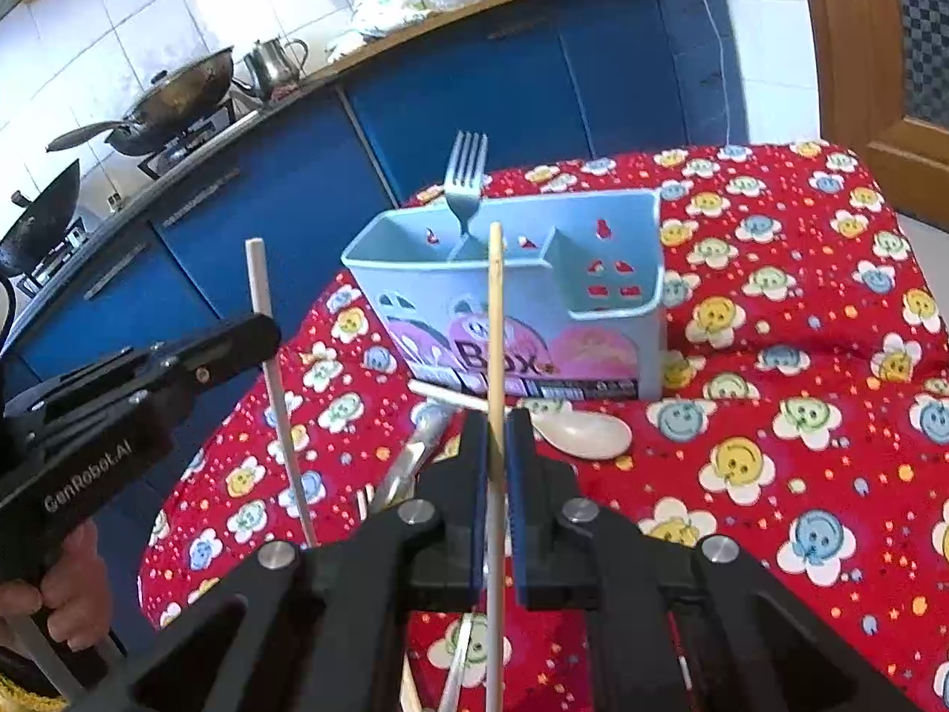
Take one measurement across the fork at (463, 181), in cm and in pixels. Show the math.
True size ≈ 5.8 cm
Edge pixels: (458, 220), (471, 132)
Size in pixels = √((471 - 458)² + (220 - 132)²) = 89 px
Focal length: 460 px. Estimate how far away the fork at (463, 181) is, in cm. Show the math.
Distance = focal length · true size / size in pixels = 460 · 5.8 / 89 = 30.0 cm
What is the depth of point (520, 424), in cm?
11.1
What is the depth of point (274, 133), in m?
0.63
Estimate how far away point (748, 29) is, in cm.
108.7
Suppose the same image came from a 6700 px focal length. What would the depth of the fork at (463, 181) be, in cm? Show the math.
Distance = focal length · true size / size in pixels = 6700 · 5.8 / 89 = 436.6 cm
